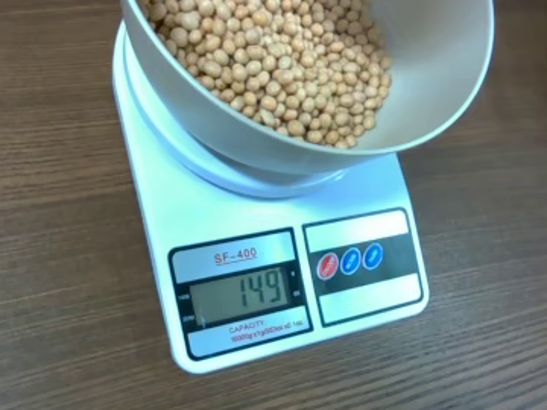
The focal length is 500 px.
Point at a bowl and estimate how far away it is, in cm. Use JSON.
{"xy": [438, 28], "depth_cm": 23.8}
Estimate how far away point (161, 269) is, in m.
0.236
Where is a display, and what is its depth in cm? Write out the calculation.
Position in the image: (231, 298)
Edge pixels: (193, 307), (285, 284)
Size in the image = √((285 − 193)² + (307 − 284)²) = 95 px
True size ≈ 4.9 cm
Distance from the camera = focal length × true size ÷ size in the image = 500 × 4.9 ÷ 95 = 25.8 cm
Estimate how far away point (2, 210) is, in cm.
24.0
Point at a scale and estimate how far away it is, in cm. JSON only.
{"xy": [289, 269], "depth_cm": 25.7}
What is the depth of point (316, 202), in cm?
26.5
